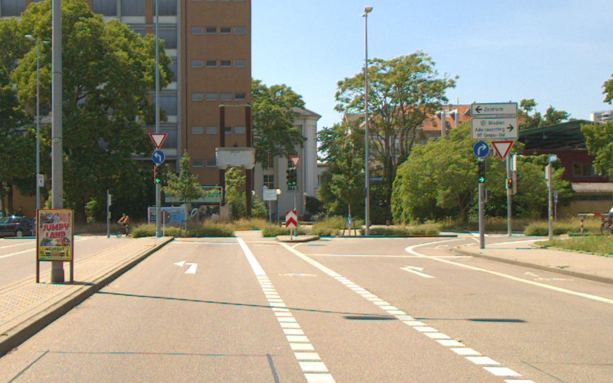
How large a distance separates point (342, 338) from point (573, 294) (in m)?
8.61

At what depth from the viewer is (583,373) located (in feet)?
31.8

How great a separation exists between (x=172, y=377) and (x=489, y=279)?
1493 centimetres

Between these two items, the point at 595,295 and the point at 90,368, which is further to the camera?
the point at 595,295

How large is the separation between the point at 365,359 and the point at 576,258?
2089 centimetres

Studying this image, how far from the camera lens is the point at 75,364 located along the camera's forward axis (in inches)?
368

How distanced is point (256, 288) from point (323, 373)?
31.5 ft

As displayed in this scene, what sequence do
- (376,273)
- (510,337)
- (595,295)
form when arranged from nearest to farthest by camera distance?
(510,337)
(595,295)
(376,273)

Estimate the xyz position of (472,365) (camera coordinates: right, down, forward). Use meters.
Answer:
(1.66, 1.67, 9.93)

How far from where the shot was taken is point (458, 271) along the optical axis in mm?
24955

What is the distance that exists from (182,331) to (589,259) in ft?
62.4

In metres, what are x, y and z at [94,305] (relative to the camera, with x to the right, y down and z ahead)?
(-3.29, 1.70, 14.80)

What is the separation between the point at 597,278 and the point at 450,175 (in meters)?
50.4

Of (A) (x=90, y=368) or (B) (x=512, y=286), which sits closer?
(A) (x=90, y=368)

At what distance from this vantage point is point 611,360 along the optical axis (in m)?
10.6

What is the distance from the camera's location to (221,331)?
481 inches

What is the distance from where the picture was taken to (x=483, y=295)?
18.2 metres

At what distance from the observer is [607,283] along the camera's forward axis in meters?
22.4

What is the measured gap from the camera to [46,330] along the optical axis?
11746 mm

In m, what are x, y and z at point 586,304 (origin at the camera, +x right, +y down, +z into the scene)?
(4.75, 1.84, 17.02)

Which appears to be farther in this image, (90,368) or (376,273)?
(376,273)

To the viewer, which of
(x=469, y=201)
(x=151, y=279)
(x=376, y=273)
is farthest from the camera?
(x=469, y=201)

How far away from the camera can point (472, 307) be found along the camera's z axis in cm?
1605
